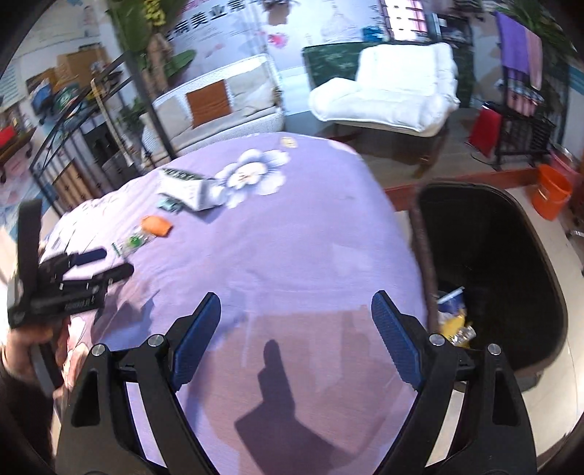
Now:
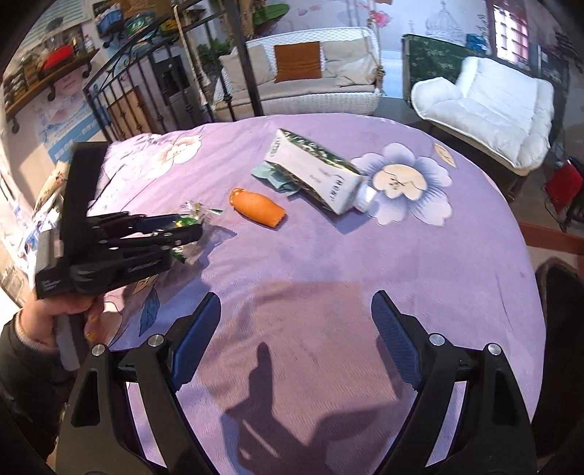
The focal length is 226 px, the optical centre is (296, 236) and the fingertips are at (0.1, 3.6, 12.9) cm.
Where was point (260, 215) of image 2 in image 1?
[155, 230]
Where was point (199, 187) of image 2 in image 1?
[125, 227]
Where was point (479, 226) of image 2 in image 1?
[310, 180]
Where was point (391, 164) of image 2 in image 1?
[242, 165]
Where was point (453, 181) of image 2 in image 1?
[292, 158]
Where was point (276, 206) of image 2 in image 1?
[166, 221]
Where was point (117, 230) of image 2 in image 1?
[61, 268]
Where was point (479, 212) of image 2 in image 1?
[313, 171]
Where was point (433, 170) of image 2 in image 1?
[273, 157]
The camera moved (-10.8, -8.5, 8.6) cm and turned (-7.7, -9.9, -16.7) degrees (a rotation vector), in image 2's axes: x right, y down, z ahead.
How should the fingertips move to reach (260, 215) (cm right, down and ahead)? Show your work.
Same point in image 1: (155, 230)
Lens distortion: too large to triangulate
Estimated depth ~ 24.5 cm
Right of the camera = (x - centre x) * depth / focal length = (260 - 296) * 24.5 / 226 = -3.9 cm
Down from the camera = (y - centre y) * depth / focal length = (215 - 236) * 24.5 / 226 = -2.3 cm
Offset = (right, down, depth) - fingertips = (-3.9, -2.3, 24.5) - (0.1, 3.6, 12.9) = (-4.0, -5.9, 11.6) cm
Would the fingertips close on that exact spot? no
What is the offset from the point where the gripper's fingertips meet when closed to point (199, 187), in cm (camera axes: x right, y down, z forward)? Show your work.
Same point in image 1: (125, 227)
Lens distortion: too large to triangulate
Estimated depth ~ 31.9 cm
Right of the camera ~ -14.9 cm
Down from the camera ~ -7.6 cm
Offset = (right, down, depth) - fingertips = (-14.9, -7.6, 31.9) - (0.1, 3.6, 12.9) = (-15.0, -11.2, 19.0) cm
Would the fingertips close on that exact spot? no
